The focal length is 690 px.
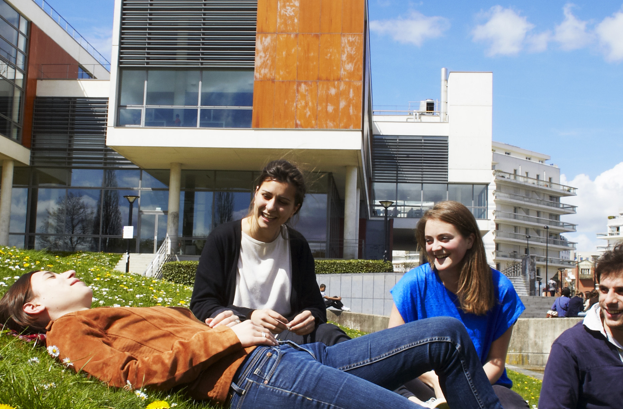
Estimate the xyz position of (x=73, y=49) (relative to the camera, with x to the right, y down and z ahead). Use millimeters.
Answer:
(-13285, -8577, 38266)

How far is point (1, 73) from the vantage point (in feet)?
101

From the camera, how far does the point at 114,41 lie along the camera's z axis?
94.4 ft

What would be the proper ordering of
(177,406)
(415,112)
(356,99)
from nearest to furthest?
(177,406) → (356,99) → (415,112)

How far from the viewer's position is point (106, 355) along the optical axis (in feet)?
9.90

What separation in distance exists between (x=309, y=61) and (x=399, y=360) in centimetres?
2614

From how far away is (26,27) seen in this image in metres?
32.8

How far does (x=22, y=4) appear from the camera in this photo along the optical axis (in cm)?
3225

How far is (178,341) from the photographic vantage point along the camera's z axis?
9.89 ft

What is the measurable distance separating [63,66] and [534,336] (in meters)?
27.7

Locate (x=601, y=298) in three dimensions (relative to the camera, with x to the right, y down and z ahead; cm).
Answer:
(149, 49, 357)

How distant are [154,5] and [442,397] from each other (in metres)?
28.5

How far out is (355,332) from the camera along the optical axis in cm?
1357

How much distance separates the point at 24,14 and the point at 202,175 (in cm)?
1140

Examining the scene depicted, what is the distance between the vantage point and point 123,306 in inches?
257

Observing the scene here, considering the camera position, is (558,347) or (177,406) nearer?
(177,406)

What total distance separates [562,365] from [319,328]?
4.66ft

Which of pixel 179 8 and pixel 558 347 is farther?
pixel 179 8

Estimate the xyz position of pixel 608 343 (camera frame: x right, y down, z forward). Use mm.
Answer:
(1506, 708, 3507)

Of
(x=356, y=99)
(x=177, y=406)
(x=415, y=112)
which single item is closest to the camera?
(x=177, y=406)

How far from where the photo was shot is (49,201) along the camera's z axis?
32.9 metres

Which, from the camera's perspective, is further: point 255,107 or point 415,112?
point 415,112

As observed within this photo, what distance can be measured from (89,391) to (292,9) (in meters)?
27.4
